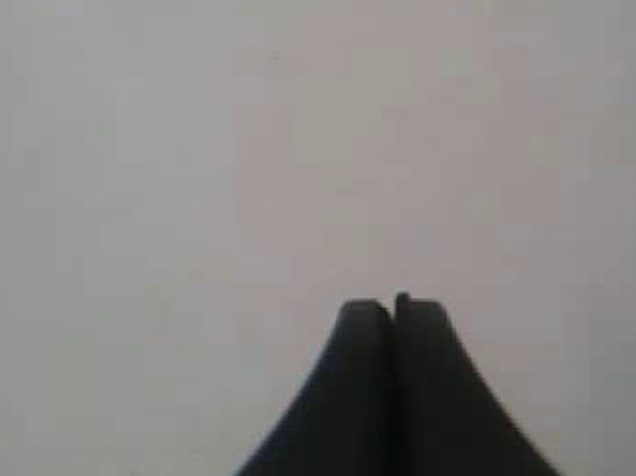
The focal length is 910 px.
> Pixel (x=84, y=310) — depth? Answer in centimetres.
27.0
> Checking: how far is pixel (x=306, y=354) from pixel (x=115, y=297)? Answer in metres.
0.061
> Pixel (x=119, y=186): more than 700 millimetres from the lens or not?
no
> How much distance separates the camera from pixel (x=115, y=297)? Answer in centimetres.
27.0
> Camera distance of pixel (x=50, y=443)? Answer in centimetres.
24.9
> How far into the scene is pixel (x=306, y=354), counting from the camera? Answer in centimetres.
24.8
